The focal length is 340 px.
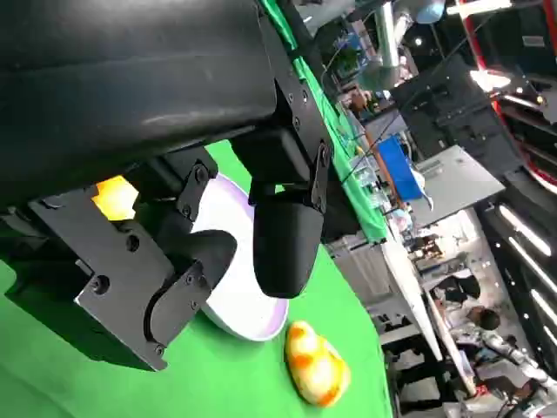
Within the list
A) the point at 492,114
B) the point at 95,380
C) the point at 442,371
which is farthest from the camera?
the point at 442,371

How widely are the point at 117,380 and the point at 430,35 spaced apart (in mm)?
6655

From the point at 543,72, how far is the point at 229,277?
6.437 metres

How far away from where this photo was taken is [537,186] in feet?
17.432

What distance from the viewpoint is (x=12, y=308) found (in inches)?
7.30

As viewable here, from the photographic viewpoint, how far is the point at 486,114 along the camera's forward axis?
2.225 meters

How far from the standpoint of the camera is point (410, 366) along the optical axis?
127.49 inches

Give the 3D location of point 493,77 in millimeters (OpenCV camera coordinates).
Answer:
(3400, -2154, 5495)

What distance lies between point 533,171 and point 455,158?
495.2 cm

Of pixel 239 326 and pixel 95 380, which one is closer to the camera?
pixel 95 380

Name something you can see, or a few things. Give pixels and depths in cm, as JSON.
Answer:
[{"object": "plate", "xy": [228, 288], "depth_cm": 36.8}]

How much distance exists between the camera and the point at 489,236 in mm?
5291

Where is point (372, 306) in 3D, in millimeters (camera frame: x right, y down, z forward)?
(354, 388, 1367)

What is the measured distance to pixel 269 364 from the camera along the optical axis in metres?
0.381

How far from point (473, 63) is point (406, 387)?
5212 millimetres

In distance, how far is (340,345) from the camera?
0.598 meters

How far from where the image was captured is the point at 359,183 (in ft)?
3.787

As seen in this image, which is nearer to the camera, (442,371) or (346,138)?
(346,138)
